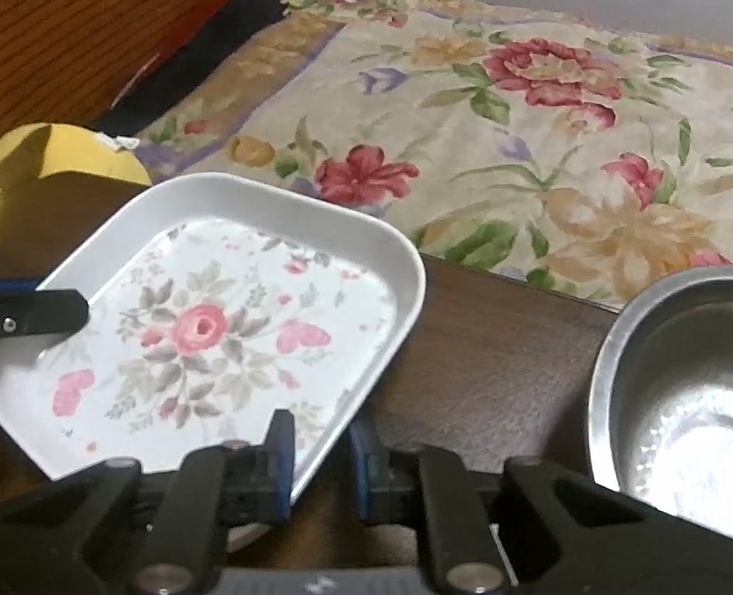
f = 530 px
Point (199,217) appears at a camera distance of 9 inches.
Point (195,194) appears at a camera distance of 8 inches.
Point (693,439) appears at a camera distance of 7 inches.
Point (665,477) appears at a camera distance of 6 inches.
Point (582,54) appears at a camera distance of 36 inches.
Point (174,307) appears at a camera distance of 8 inches.
